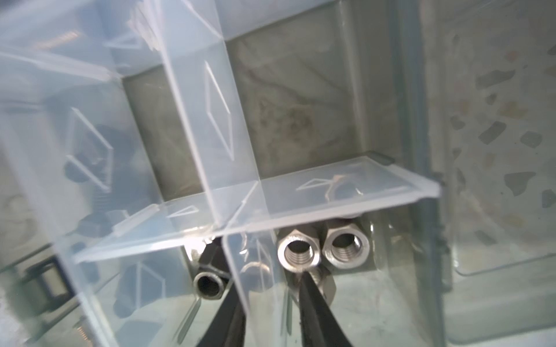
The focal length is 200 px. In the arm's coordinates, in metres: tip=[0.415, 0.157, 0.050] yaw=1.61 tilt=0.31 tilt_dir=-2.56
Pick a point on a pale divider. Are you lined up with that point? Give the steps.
Pale divider: at (237, 270)
Where the gripper would land: (276, 260)
Gap right in the image ≈ -0.008 m
Gap up in the image ≈ 0.025 m (measured in the arm's xy plane; from this camera angle, the point appears below the landing spot)
Image right, in the arm's axes = (cos(yaw), sin(yaw)) = (cos(1.61), sin(1.61)) = (-0.039, 0.999)
Image up, in the arm's axes = (-sin(yaw), cos(yaw)) = (-0.999, -0.039)
Move = gap right · image right + gap up · image up = -0.008 · (-0.039, 0.999) + 0.025 · (-0.999, -0.039) = (-0.025, -0.009) m
New position = tip + move = (0.415, 0.157) + (-0.025, -0.009) = (0.390, 0.148) m
Length of the move = √((-0.025)² + (-0.009)²) = 0.027 m
Lined up (within 0.02 m)? 0.027 ≥ 0.02, so no
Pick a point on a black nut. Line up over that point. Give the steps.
Black nut: at (210, 282)
Where the gripper would land: (276, 260)
Gap right in the image ≈ -0.044 m
Gap up in the image ≈ -0.022 m
Image right, in the arm's axes = (cos(yaw), sin(yaw)) = (cos(1.61), sin(1.61)) = (-0.039, 0.999)
Image up, in the arm's axes = (-sin(yaw), cos(yaw)) = (-0.999, -0.039)
Move = gap right · image right + gap up · image up = -0.044 · (-0.039, 0.999) + (-0.022) · (-0.999, -0.039) = (0.024, -0.043) m
New position = tip + move = (0.415, 0.157) + (0.024, -0.043) = (0.439, 0.114) m
Length of the move = √(0.024² + (-0.043)²) = 0.049 m
Lined up before moving (within 0.02 m)? 0.049 ≥ 0.02, so no
